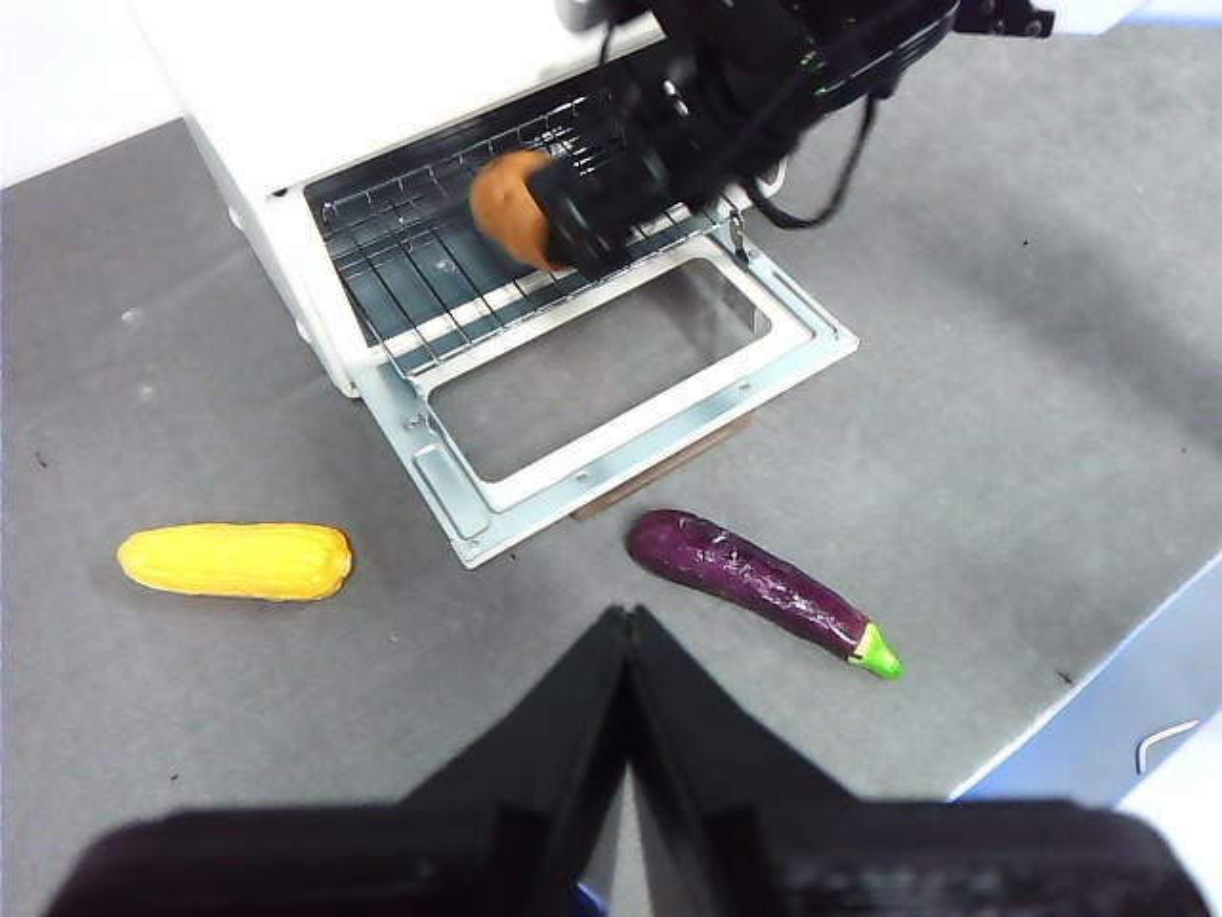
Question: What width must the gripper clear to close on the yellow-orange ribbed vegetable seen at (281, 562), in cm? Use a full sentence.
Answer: Measured across, the yellow-orange ribbed vegetable seen at (281, 562) comes to 4.1 cm.

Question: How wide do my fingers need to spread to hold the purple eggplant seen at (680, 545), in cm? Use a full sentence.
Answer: The purple eggplant seen at (680, 545) has a width of 3.4 cm.

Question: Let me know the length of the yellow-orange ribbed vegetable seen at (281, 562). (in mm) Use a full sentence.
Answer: Based on the photo, the length of the yellow-orange ribbed vegetable seen at (281, 562) is estimated at 134 mm.

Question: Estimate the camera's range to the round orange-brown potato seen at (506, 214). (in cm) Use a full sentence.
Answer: Looking through the camera, the round orange-brown potato seen at (506, 214) is about 47.5 cm away.

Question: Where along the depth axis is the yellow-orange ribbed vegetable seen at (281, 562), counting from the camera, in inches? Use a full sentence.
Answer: From where the picture was taken, the yellow-orange ribbed vegetable seen at (281, 562) is about 19.5 in away.

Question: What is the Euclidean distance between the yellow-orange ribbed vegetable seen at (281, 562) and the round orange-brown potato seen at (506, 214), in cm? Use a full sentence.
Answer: The distance separating the yellow-orange ribbed vegetable seen at (281, 562) and the round orange-brown potato seen at (506, 214) is roughly 23.4 cm.

